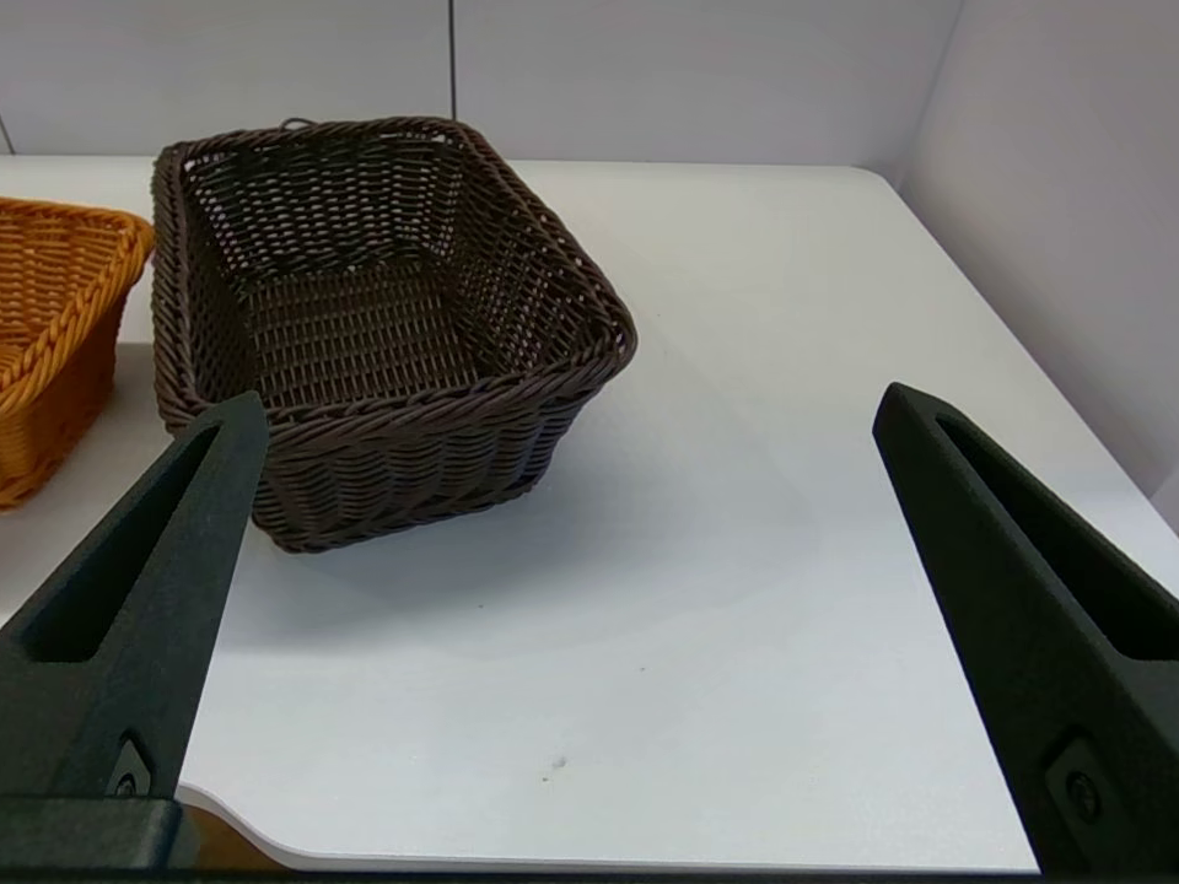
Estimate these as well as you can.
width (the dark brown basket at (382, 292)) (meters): 0.20
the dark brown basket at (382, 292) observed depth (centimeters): 53
